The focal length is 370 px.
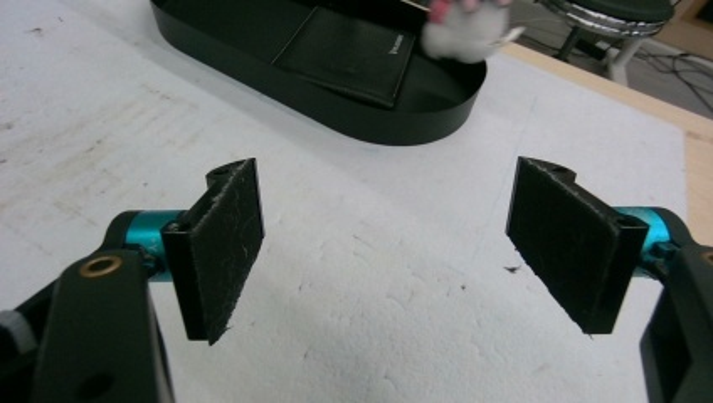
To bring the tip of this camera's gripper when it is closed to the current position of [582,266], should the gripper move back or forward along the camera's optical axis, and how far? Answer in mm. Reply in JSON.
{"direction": "back", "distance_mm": 30}

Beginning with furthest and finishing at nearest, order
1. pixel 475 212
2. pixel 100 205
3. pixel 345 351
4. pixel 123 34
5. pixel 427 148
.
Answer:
pixel 123 34, pixel 427 148, pixel 475 212, pixel 100 205, pixel 345 351

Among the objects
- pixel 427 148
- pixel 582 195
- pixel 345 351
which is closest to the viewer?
pixel 582 195

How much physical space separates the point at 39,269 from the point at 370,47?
27.0cm

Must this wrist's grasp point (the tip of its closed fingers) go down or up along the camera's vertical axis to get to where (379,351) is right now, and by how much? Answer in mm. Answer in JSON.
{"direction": "down", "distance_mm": 65}

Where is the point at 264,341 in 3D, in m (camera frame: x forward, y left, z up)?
(0.168, 0.042, -0.065)

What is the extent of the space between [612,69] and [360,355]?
199.0 cm

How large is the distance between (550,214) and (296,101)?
205 millimetres

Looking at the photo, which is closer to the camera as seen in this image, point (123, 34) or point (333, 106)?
point (333, 106)

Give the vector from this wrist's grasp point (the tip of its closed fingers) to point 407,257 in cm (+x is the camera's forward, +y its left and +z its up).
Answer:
(9.3, -2.0, -2.5)

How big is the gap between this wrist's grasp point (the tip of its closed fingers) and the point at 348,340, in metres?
0.087

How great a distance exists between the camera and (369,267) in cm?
19.8

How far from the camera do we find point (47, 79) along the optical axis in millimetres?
253

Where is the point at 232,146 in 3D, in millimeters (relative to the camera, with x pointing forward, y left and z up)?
(237, 80, 35)

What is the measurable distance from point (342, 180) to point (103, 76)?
0.192 meters

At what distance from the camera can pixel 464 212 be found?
0.231 meters

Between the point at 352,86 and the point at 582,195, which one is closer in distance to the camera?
the point at 582,195

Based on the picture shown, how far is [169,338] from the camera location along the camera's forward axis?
16.3 cm

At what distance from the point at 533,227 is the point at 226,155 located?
0.622 ft

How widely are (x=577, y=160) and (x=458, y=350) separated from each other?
18.7 centimetres

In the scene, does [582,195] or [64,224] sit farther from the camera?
[64,224]

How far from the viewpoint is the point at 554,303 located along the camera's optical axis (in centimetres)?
20.0

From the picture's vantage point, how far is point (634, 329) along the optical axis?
0.196 m

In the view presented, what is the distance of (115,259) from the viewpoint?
69 millimetres

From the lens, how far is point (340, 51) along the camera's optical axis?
11.91 inches

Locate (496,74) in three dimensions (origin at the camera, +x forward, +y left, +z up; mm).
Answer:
(336, -130, 117)

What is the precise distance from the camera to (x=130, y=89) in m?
0.257
